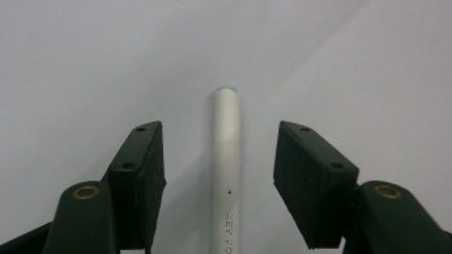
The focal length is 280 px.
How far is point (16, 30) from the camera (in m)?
0.156
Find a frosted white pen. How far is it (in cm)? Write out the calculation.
Pixel: (226, 159)
Endpoints: (213, 200), (239, 201)
Span in pixels = √((239 - 213)² + (201 - 200)²) = 26 px
Actual span ≈ 1.2 cm
Depth = focal length · actual span / span in pixels = 280 · 1.2 / 26 = 12.9 cm
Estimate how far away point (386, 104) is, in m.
0.148
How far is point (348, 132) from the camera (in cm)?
14.6
